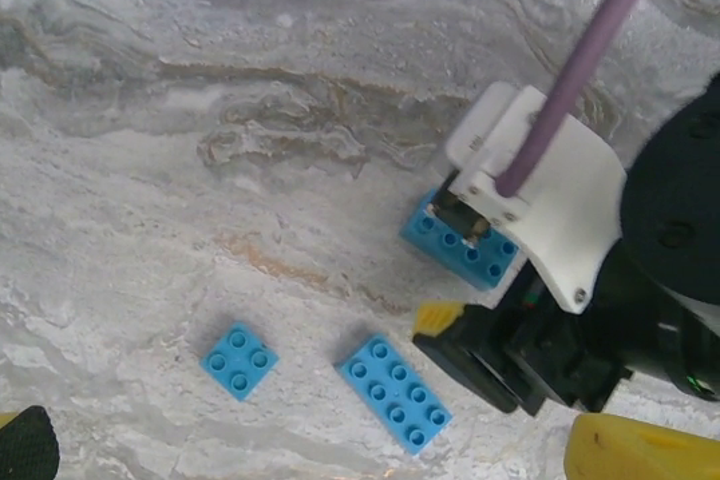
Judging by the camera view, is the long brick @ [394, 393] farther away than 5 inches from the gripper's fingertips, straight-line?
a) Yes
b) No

a) Yes

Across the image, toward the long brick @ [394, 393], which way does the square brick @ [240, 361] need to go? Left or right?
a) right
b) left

a) right

